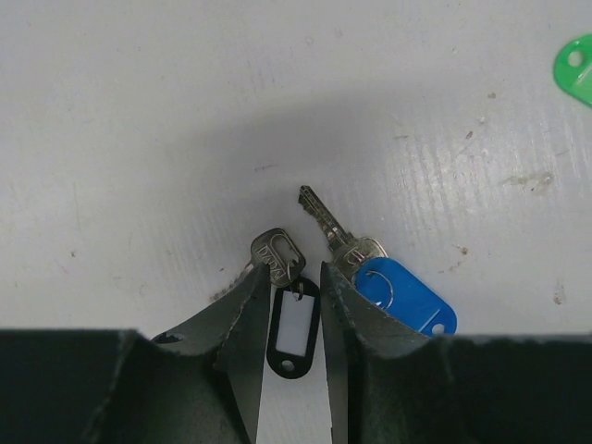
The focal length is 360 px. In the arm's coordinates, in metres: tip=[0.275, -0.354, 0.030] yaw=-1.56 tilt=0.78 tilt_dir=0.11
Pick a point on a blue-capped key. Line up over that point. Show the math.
Blue-capped key: pixel (383, 279)
Going straight down, the gripper lands at: (299, 264)
Offset right in the image ≈ 0.036 m
Offset up in the image ≈ -0.004 m
Image right, in the arm's axes = (cos(yaw), sin(yaw)) = (cos(-1.56), sin(-1.56)) = (0.011, -1.000)
Image up, in the arm's axes = (-sin(yaw), cos(yaw)) = (1.000, 0.011)
Move = offset right × image right + offset up × image up = 0.036 × (0.011, -1.000) + (-0.004) × (1.000, 0.011) = (-0.004, -0.036) m
New position = tip + move = (0.275, -0.354) + (-0.004, -0.036) = (0.271, -0.390) m
Length of the move = √((-0.004)² + (-0.036)²) = 0.036 m
Lined up to begin with (within 0.02 m)? 0.036 ≥ 0.02, so no
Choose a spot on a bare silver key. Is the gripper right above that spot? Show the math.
Bare silver key: pixel (352, 252)
Going straight down, the gripper lands at: (299, 264)
Offset right in the image ≈ 0.023 m
Offset up in the image ≈ 0.007 m
Image right, in the arm's axes = (cos(yaw), sin(yaw)) = (cos(-1.56), sin(-1.56)) = (0.011, -1.000)
Image up, in the arm's axes = (-sin(yaw), cos(yaw)) = (1.000, 0.011)
Move = offset right × image right + offset up × image up = 0.023 × (0.011, -1.000) + 0.007 × (1.000, 0.011) = (0.007, -0.023) m
New position = tip + move = (0.275, -0.354) + (0.007, -0.023) = (0.282, -0.377) m
Length of the move = √(0.007² + (-0.023)²) = 0.024 m
Lined up (within 0.02 m)? 0.024 ≥ 0.02, so no
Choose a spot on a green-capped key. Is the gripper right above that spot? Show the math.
Green-capped key: pixel (574, 59)
Going straight down, the gripper lands at: (299, 264)
Offset right in the image ≈ 0.105 m
Offset up in the image ≈ 0.082 m
Image right, in the arm's axes = (cos(yaw), sin(yaw)) = (cos(-1.56), sin(-1.56)) = (0.011, -1.000)
Image up, in the arm's axes = (-sin(yaw), cos(yaw)) = (1.000, 0.011)
Move = offset right × image right + offset up × image up = 0.105 × (0.011, -1.000) + 0.082 × (1.000, 0.011) = (0.083, -0.104) m
New position = tip + move = (0.275, -0.354) + (0.083, -0.104) = (0.358, -0.458) m
Length of the move = √(0.083² + (-0.104)²) = 0.133 m
Lined up (within 0.02 m)? 0.133 ≥ 0.02, so no
